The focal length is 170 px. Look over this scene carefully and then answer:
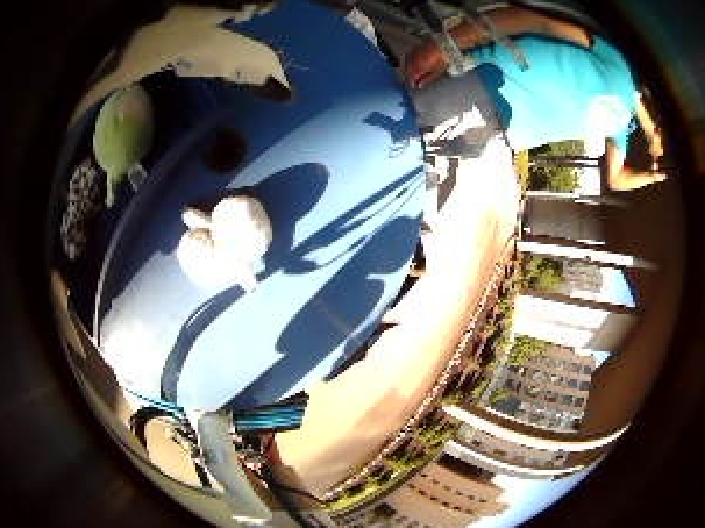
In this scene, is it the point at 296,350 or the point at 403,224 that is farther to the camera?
the point at 403,224

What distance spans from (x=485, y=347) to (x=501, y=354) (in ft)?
2.566

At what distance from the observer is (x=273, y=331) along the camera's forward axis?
322 mm

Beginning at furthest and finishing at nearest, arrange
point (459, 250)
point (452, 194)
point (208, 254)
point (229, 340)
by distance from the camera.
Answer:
1. point (459, 250)
2. point (452, 194)
3. point (229, 340)
4. point (208, 254)

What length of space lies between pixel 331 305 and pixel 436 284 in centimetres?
225.4

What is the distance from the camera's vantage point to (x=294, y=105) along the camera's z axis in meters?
0.231

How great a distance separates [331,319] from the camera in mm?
396

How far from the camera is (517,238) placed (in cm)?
553.9

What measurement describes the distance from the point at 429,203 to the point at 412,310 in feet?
5.094

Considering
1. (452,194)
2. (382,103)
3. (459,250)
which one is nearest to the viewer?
(382,103)

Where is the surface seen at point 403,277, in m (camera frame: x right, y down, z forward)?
(0.152, 0.045, 0.517)

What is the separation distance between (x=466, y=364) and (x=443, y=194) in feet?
15.112

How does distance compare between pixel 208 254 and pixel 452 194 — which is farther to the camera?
pixel 452 194

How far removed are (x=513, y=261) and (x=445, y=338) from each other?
5.431 meters

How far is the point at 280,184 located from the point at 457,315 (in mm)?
3726

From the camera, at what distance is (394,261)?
1.560 feet

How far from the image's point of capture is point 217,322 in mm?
257

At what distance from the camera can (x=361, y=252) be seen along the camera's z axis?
0.402m

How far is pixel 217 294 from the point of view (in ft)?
0.821

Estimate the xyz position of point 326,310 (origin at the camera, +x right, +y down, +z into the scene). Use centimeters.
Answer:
(-5.6, 10.2, 38.3)

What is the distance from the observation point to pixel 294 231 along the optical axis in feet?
0.993

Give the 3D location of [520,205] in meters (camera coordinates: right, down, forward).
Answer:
(7.267, -2.264, 5.305)
